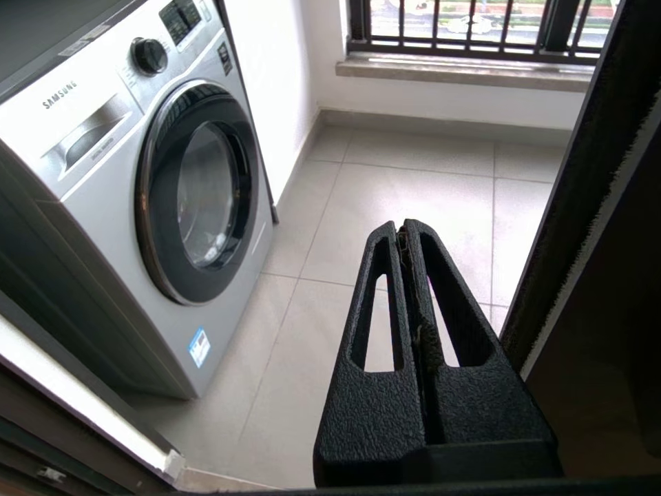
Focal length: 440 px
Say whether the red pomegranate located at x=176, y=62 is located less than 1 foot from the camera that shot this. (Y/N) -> not in the image
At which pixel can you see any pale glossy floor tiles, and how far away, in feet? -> x=399, y=186, 5.4 feet
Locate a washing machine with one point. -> x=150, y=178
